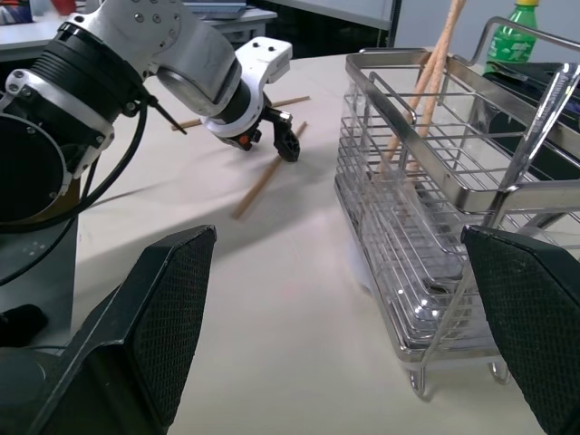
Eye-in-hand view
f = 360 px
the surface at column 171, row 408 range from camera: 0.070 metres
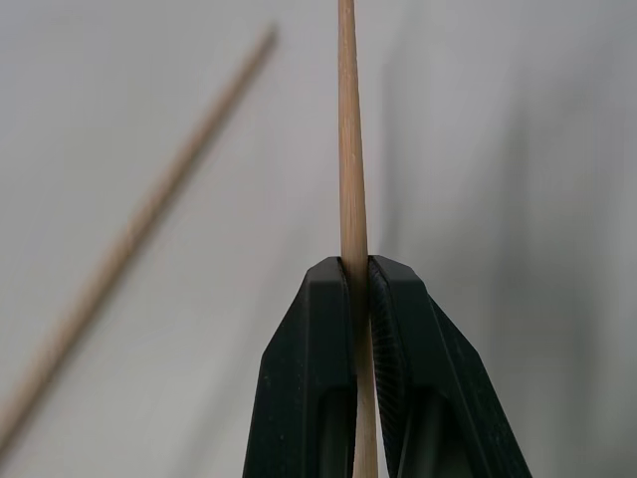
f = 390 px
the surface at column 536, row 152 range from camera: 0.161 metres
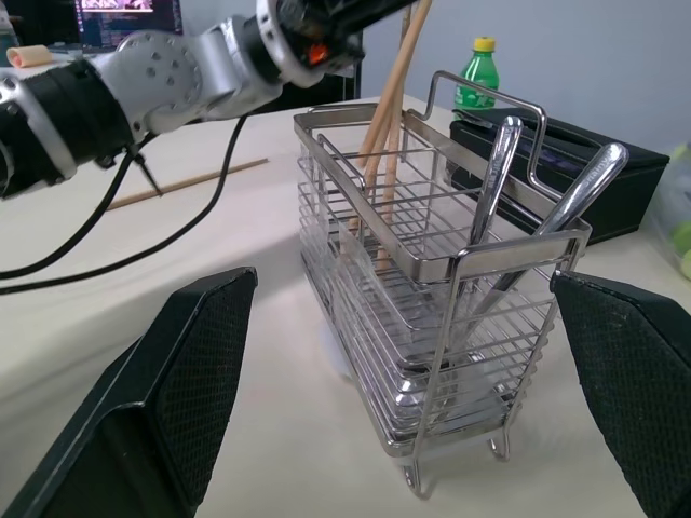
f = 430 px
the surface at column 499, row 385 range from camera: 0.237 metres
